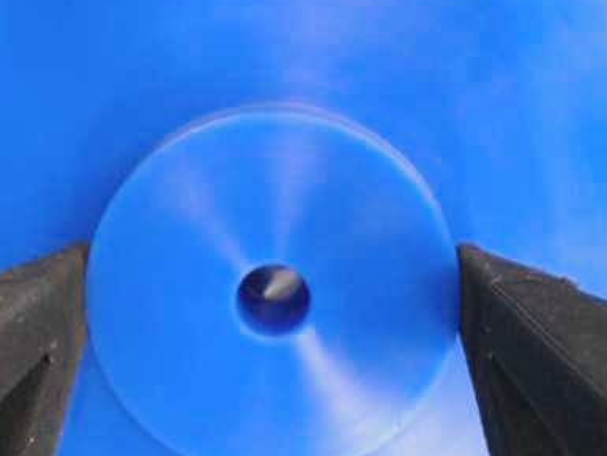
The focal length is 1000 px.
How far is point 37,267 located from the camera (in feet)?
0.475

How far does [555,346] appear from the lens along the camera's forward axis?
114mm

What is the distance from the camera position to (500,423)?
0.455ft

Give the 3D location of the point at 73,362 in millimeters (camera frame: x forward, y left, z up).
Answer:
(151, 35, -20)

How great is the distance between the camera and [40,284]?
0.136m

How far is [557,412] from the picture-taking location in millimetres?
114

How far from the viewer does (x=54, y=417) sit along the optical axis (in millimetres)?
144

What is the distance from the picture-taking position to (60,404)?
0.480ft

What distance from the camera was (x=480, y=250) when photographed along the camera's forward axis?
154 millimetres

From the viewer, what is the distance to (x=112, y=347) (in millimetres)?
164
